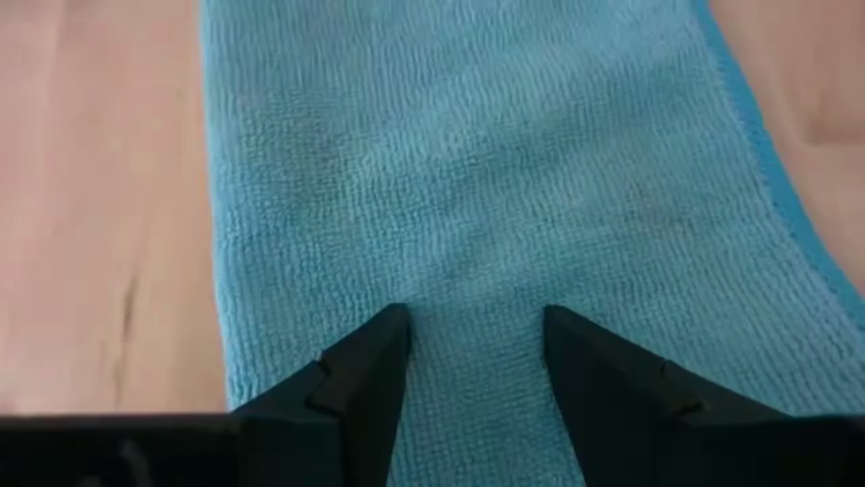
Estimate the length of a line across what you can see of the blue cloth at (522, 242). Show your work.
Real span ≈ 14.0 cm
Opposite edges: (215, 242), (818, 242)
Span in the image = 818 - 215 = 603 px
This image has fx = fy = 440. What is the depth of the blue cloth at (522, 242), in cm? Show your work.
Depth = focal length × real span / span in the image = 440 × 14.0 / 603 = 10.2 cm
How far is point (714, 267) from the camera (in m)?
0.101
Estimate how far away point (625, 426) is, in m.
0.069
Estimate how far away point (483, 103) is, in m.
0.114
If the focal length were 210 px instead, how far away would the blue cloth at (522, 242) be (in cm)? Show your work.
Depth = focal length × real span / span in the image = 210 × 14.0 / 603 = 4.9 cm
